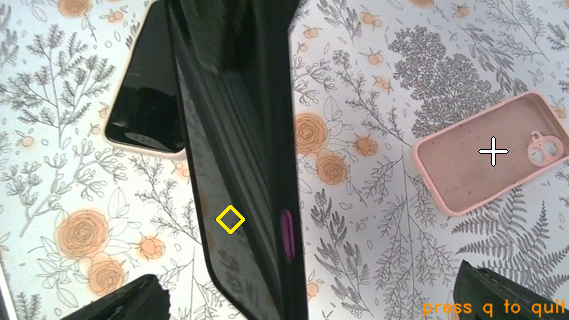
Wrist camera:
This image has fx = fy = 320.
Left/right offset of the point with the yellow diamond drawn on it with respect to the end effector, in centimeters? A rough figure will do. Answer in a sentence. 3 centimetres to the left to line up with the point with the yellow diamond drawn on it.
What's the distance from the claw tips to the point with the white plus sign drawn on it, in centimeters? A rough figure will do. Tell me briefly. 27 centimetres away.
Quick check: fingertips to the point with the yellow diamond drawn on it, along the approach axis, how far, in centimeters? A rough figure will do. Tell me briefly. 3 centimetres in the pointing direction.
